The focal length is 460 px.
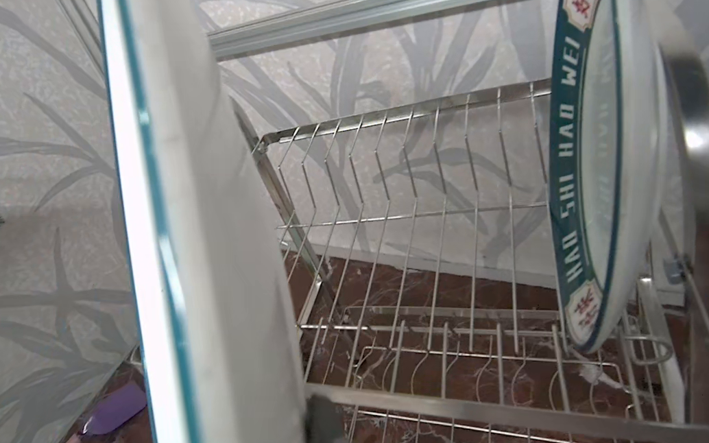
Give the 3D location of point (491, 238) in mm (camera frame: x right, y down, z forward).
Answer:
(185, 18, 697)

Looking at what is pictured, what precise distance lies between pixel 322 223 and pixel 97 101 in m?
0.47

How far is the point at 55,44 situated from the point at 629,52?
84.0cm

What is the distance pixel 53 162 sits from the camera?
72.6 cm

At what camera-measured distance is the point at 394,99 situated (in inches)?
24.00

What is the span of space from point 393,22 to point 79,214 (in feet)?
2.06

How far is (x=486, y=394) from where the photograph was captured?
58.3 centimetres

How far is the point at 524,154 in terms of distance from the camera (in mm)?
594

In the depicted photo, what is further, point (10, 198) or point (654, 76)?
point (10, 198)

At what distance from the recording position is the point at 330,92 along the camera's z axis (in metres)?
0.64

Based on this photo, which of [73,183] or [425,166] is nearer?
[425,166]

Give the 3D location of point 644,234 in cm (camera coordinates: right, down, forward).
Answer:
(10.1, 0.2, 18.6)

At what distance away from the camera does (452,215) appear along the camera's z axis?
0.70 meters

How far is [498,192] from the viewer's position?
0.64 meters

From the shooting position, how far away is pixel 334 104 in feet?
2.15

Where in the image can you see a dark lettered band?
(567,166)

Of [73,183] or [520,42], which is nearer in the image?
[520,42]
